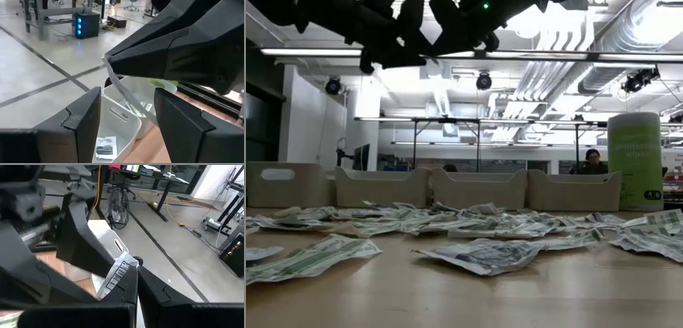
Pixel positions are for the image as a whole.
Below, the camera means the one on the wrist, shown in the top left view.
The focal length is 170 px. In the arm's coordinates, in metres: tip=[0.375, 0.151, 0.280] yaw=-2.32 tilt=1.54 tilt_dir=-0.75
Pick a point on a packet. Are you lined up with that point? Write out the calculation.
Packet: pixel (105, 147)
Going straight down, the gripper lands at: (129, 98)
Error right in the image: about 0.008 m (as if seen from straight overhead; perspective puts the point's pixel left of the landing spot)
Error up in the image: about 0.197 m (as if seen from straight overhead; perspective puts the point's pixel below the landing spot)
Image right, in the arm's axes = (cos(yaw), sin(yaw)) = (cos(-2.32), sin(-2.32)) = (-0.681, -0.732)
Image up, in the arm's axes = (-sin(yaw), cos(yaw)) = (0.732, -0.681)
Move = error right * image right + error up * image up = 0.008 * (-0.681, -0.732) + 0.197 * (0.732, -0.681) = (0.139, -0.140) m
Target = tip + move = (0.375, 0.151) + (0.139, -0.140) = (0.514, 0.011) m
Length of the move = sqrt(0.139^2 + (-0.140)^2) = 0.197 m
Lined up (within 0.02 m)? 0.197 >= 0.02, so no
